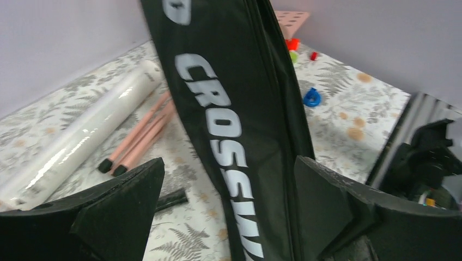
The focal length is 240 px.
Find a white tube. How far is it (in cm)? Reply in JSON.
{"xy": [29, 187], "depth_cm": 38.3}
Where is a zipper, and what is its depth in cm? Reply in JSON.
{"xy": [262, 42], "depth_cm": 23.8}
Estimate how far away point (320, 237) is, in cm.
10.1
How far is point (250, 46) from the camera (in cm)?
24.3
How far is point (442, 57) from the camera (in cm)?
56.4
